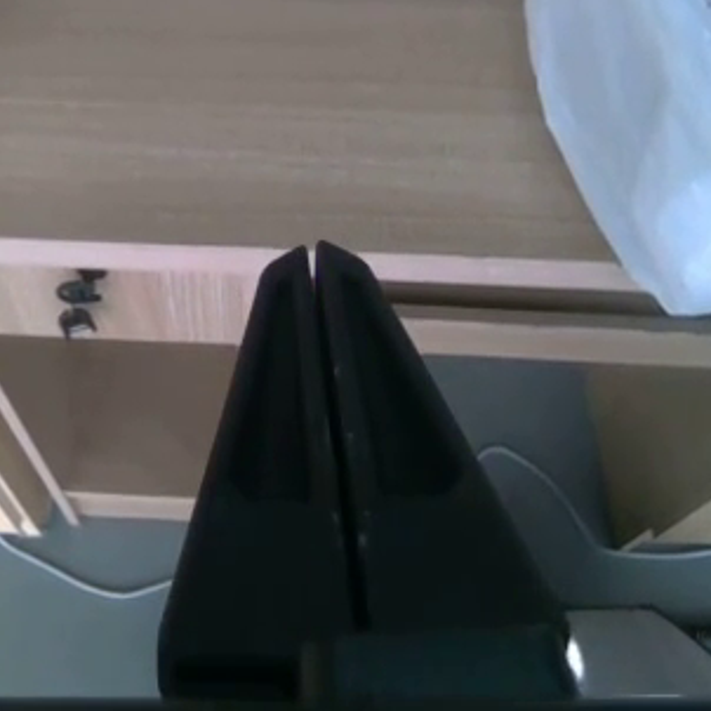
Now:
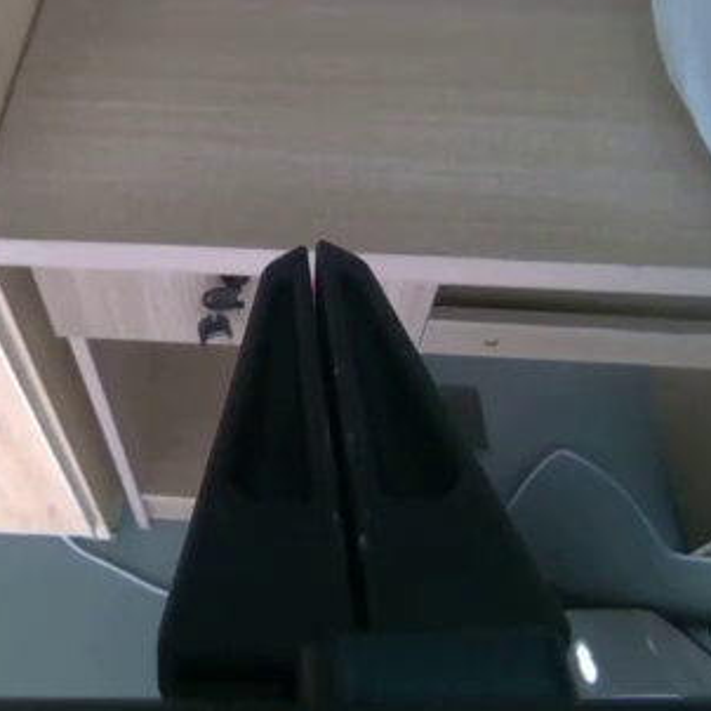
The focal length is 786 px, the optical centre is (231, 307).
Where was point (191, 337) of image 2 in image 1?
[57, 331]
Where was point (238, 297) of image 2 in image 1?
[96, 291]
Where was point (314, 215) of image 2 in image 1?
[161, 208]
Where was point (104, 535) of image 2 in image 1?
[33, 532]
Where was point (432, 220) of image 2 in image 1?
[278, 212]
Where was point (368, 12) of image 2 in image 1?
[244, 8]
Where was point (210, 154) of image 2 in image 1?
[67, 148]
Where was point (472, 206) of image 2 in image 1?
[320, 198]
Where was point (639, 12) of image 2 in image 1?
[515, 7]
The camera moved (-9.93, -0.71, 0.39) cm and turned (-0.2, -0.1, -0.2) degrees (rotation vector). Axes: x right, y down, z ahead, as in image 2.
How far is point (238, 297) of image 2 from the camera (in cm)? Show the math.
In image 1: (96, 291)
Lens distortion: small
With the camera's turn undone = (96, 291) rotated by (0.2, 0.1, 0.2) degrees = (97, 288)
Parallax in x = 97 - 238 = -141 px
Pixels from centre = 97 - 231 = -134 px
Depth = (focal length × move right - pixels from centre × move ahead) / parallax = (786 × (-9.93) - (-134) × 0.39) / (-141) = (-7804.98 - (-52.26)) / (-141) = -7752.72 / (-141) = 55.0 cm
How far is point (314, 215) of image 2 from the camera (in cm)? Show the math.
In image 1: (161, 208)
Lens distortion: small
With the camera's turn undone = (161, 208) rotated by (0.2, 0.1, 0.2) degrees = (163, 205)
Parallax in x = 163 - 314 = -151 px
Pixels from centre = 163 - 231 = -68 px
Depth = (focal length × move right - pixels from centre × move ahead) / parallax = (786 × (-9.93) - (-68) × 0.39) / (-151) = (-7804.98 - (-26.52)) / (-151) = -7778.46 / (-151) = 51.5 cm
